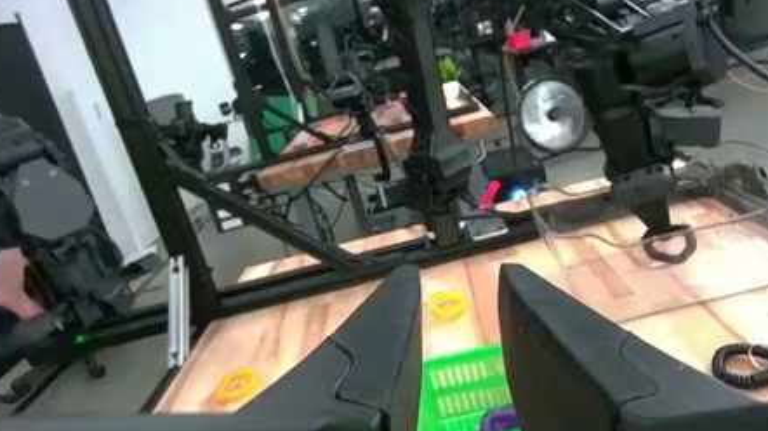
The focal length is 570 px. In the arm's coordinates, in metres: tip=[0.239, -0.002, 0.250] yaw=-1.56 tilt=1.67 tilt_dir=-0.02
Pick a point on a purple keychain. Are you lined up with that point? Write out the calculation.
Purple keychain: pixel (497, 421)
Going straight down, the gripper lands: below the image
Error right in the image ~ -0.015 m
Error up in the image ~ 0.276 m
Image right, in the arm's axes = (cos(yaw), sin(yaw)) = (cos(-1.56), sin(-1.56)) = (0.011, -1.000)
Image up, in the arm's axes = (-sin(yaw), cos(yaw)) = (1.000, 0.011)
Move = error right * image right + error up * image up = -0.015 * (0.011, -1.000) + 0.276 * (1.000, 0.011) = (0.276, 0.018) m
New position = tip + move = (0.239, -0.002) + (0.276, 0.018) = (0.515, 0.016) m
Distance to move = sqrt(0.276**2 + 0.018**2) = 0.277 m
Lined up (within 0.02 m)? 0.277 >= 0.02, so no
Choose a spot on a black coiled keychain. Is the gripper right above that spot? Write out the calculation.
Black coiled keychain: pixel (756, 381)
Going straight down, the gripper lands: below the image
Error right in the image ~ 0.181 m
Error up in the image ~ 0.272 m
Image right, in the arm's axes = (cos(yaw), sin(yaw)) = (cos(-1.56), sin(-1.56)) = (0.011, -1.000)
Image up, in the arm's axes = (-sin(yaw), cos(yaw)) = (1.000, 0.011)
Move = error right * image right + error up * image up = 0.181 * (0.011, -1.000) + 0.272 * (1.000, 0.011) = (0.274, -0.178) m
New position = tip + move = (0.239, -0.002) + (0.274, -0.178) = (0.513, -0.180) m
Distance to move = sqrt(0.274**2 + (-0.178)**2) = 0.327 m
Lined up (within 0.02 m)? 0.327 >= 0.02, so no
